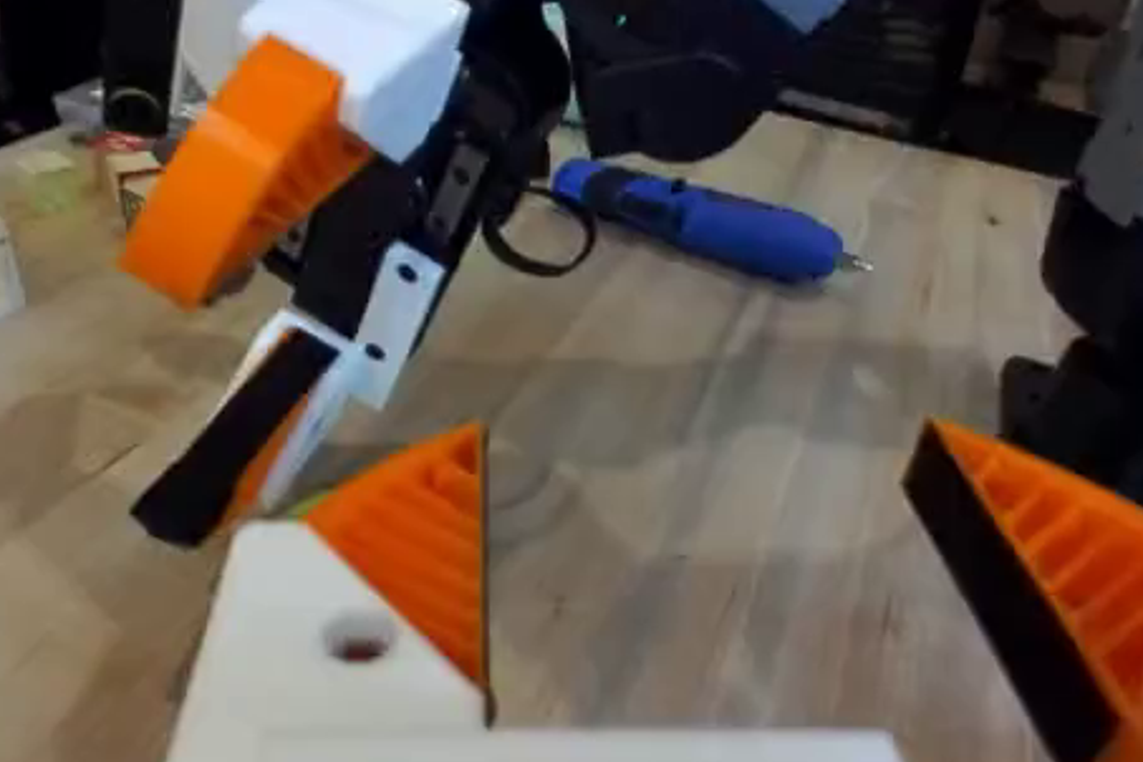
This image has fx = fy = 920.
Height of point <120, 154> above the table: 3.1 centimeters
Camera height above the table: 28.3 centimeters
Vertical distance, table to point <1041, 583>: 21.5 centimeters
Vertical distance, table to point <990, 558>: 21.0 centimeters
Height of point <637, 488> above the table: 0.0 centimeters
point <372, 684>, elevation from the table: 20.5 centimeters
